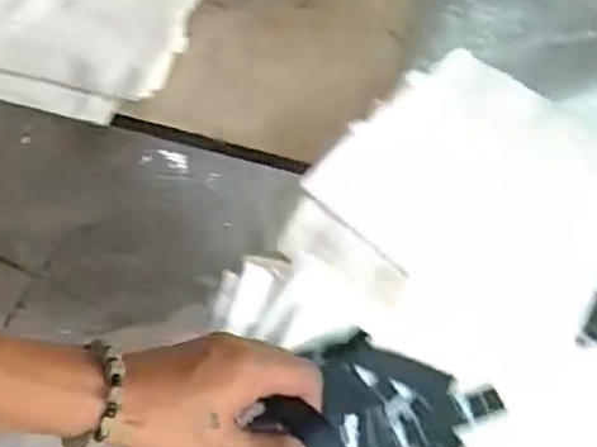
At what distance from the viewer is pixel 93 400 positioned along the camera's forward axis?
357 mm

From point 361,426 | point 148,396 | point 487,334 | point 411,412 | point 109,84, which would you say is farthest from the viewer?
point 109,84

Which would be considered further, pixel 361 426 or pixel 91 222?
pixel 91 222

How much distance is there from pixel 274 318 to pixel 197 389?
0.184 meters

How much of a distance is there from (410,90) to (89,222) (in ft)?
1.921

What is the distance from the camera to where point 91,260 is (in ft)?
3.951

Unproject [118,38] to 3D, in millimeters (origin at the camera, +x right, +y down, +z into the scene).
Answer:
(-251, -258, 991)

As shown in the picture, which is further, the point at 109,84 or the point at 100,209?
the point at 100,209

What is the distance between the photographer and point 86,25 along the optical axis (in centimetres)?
100.8

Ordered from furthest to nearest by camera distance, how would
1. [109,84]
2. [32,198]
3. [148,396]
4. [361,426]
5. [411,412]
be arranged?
[32,198]
[109,84]
[411,412]
[361,426]
[148,396]

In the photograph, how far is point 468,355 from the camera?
0.755 metres

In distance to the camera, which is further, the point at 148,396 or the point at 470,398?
the point at 470,398

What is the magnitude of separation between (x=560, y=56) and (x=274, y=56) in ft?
2.182

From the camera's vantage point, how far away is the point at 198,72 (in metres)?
0.951

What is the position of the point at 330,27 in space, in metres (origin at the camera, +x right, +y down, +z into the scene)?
(0.045, -0.283, 1.040)

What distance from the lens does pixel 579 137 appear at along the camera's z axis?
0.893 metres

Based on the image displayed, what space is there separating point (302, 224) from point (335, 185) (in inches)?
2.65

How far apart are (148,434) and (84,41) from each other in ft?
2.445

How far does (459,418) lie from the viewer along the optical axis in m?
0.617

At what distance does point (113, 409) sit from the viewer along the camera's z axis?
35.9 cm

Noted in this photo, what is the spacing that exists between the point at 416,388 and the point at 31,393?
358 mm

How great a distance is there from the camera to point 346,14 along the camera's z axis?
1.038 metres

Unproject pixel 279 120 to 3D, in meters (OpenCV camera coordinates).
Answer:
(-0.026, -0.136, 0.958)
